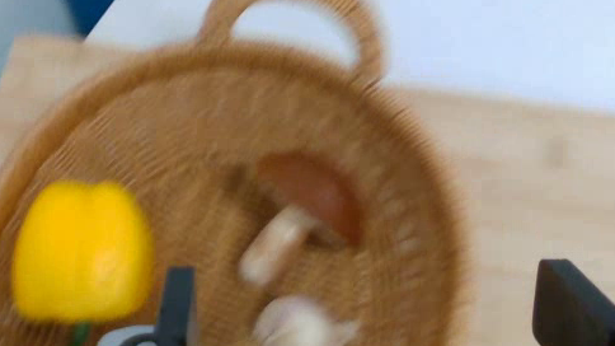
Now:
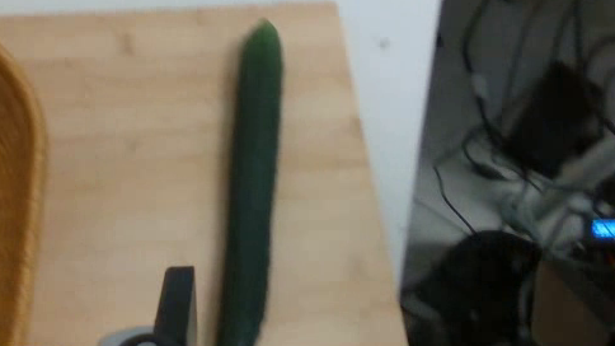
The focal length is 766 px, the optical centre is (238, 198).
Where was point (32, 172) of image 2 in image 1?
[456, 329]
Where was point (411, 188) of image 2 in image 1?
out of view
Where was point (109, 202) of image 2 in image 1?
out of view
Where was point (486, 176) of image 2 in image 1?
out of view
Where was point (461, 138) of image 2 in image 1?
out of view
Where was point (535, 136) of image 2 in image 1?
out of view
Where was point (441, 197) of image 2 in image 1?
out of view
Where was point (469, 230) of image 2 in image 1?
out of view
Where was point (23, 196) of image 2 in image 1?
[415, 340]
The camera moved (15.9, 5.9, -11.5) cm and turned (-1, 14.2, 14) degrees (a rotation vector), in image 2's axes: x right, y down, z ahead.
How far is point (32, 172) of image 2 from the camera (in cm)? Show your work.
Same point in image 1: (456, 329)
Lens distortion: small
Without the rotation = (456, 329) rotated by (1, -14.2, -14) degrees = (284, 279)
Disparity in x = 284 - 32 = 252 px
Pixels from centre = 284 - 238 = 46 px
Depth = (focal length * move right - pixels from centre * move ahead) / disparity = (766 * 15.9 - 46 * (-11.5)) / 252 = (12179.4 - (-529)) / 252 = 12708.4 / 252 = 50.4 cm
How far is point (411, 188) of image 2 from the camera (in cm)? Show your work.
Same point in image 1: out of view, so can't triangulate
Depth: about 63.6 cm
